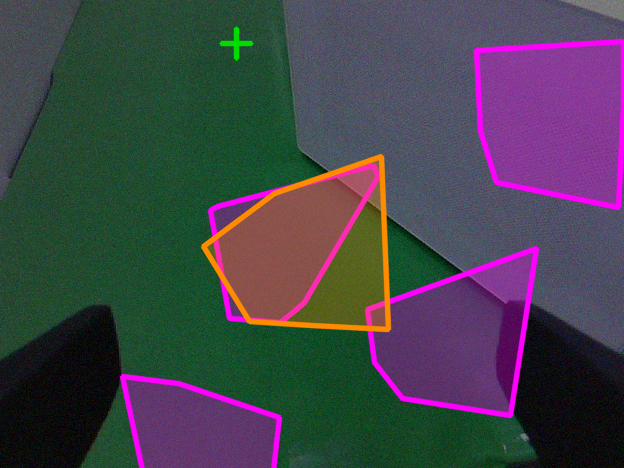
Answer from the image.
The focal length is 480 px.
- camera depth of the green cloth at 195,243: 48.4 cm.
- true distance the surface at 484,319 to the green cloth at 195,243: 27.9 cm.
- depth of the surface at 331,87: 43.8 cm.
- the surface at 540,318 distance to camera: 10.6 cm.
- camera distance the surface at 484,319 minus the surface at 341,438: 5.6 cm.
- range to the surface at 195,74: 69.1 cm.
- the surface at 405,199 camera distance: 44.1 cm.
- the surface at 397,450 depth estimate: 34.3 cm.
